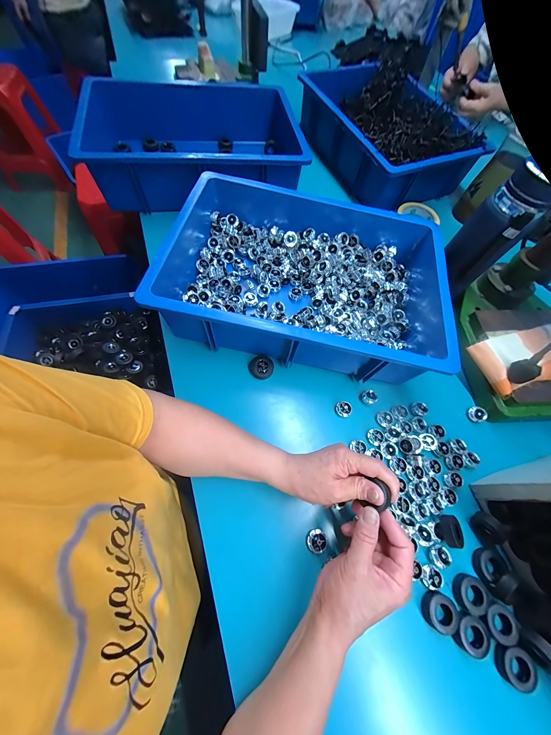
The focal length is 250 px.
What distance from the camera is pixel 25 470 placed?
0.168 metres

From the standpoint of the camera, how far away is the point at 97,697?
0.514ft

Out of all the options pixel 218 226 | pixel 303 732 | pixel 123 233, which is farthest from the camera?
pixel 123 233

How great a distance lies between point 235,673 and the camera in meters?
0.274

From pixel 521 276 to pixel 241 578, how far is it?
688 millimetres

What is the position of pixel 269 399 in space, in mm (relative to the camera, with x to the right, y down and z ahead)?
(-10, 52, 409)

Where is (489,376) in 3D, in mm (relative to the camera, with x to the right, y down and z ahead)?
(354, 15, 414)

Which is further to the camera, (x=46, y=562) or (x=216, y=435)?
(x=216, y=435)

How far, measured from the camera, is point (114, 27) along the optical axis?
1133 millimetres

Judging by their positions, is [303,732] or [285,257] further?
[285,257]

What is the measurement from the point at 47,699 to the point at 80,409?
0.567 ft

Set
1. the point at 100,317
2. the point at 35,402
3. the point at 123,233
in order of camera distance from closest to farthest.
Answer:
the point at 35,402, the point at 100,317, the point at 123,233

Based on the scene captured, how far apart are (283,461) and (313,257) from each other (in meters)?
0.379

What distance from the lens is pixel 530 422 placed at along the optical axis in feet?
1.460

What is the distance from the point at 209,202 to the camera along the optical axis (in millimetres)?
505

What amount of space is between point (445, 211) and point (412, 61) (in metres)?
0.893

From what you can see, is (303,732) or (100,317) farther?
(100,317)

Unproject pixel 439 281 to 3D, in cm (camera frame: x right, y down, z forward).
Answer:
(27.2, -14.2, 41.3)

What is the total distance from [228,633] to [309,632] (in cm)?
12.0

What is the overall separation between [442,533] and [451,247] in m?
0.469

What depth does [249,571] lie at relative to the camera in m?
0.339

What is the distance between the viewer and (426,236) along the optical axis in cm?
48.6

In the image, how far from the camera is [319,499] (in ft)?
0.902
